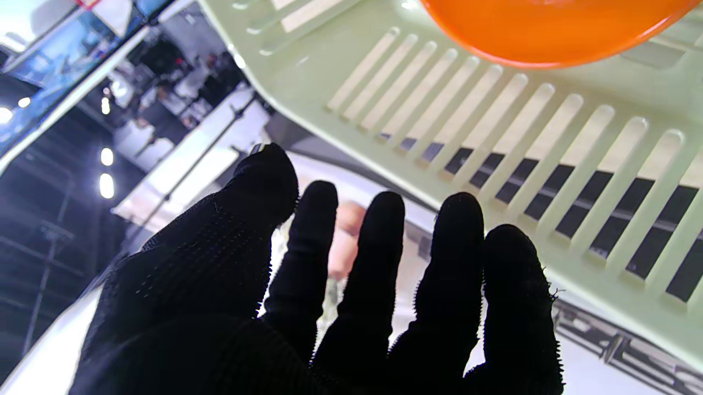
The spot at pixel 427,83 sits 258 mm from the camera.
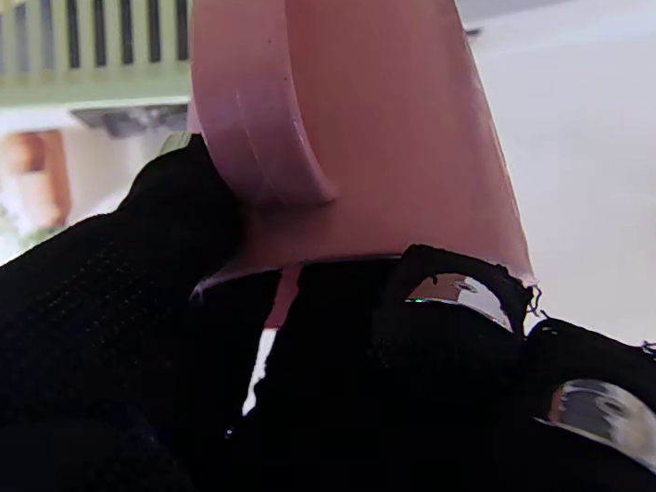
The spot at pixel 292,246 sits 105 mm from the camera.
